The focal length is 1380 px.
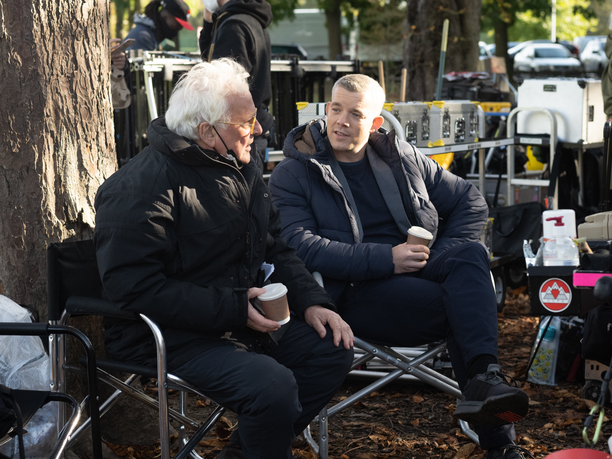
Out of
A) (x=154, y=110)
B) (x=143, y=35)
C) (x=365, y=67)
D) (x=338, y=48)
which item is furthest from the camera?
(x=338, y=48)

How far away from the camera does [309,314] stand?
17.6 ft

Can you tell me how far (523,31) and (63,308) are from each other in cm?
6426

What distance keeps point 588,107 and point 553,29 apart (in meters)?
60.6

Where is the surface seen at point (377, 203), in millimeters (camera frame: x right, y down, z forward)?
(342, -123, 6547)

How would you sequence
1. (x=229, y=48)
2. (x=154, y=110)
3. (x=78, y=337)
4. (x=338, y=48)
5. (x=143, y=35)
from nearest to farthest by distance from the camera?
1. (x=78, y=337)
2. (x=229, y=48)
3. (x=154, y=110)
4. (x=143, y=35)
5. (x=338, y=48)

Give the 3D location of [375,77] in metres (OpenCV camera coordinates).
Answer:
(1.63, -3.55, 32.28)

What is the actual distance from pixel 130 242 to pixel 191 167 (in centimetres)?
50

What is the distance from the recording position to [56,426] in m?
5.29

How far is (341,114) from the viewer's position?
6.52 m

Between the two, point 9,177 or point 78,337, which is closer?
point 78,337

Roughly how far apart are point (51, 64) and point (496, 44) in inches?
1505

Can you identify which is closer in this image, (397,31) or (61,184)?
(61,184)

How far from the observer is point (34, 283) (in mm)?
5582

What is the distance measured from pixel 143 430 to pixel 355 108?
179 centimetres

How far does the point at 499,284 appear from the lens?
412 inches

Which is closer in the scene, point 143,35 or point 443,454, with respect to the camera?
point 443,454

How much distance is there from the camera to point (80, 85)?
5680 mm

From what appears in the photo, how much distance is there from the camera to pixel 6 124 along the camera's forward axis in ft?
17.7

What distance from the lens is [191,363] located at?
463 cm

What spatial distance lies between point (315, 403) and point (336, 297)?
3.25 feet

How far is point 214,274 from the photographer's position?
4.92 m

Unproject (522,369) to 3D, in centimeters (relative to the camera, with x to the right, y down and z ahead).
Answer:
(128, 82, 811)
